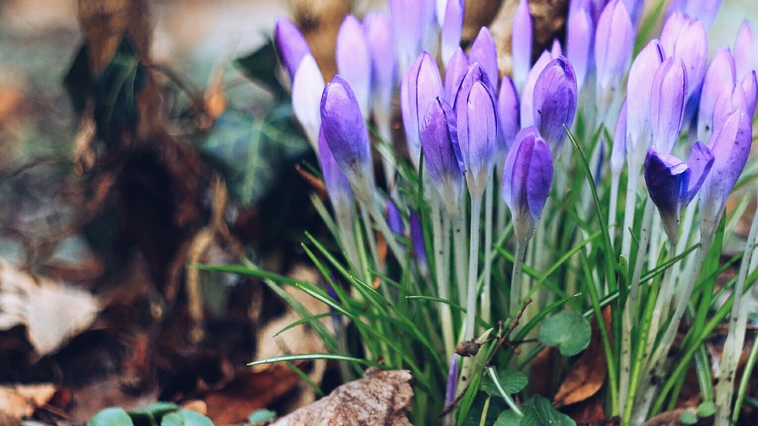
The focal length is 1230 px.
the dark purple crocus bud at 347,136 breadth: 0.4 in
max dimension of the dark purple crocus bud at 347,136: 1.3 in
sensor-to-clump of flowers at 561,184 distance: 13.9 in
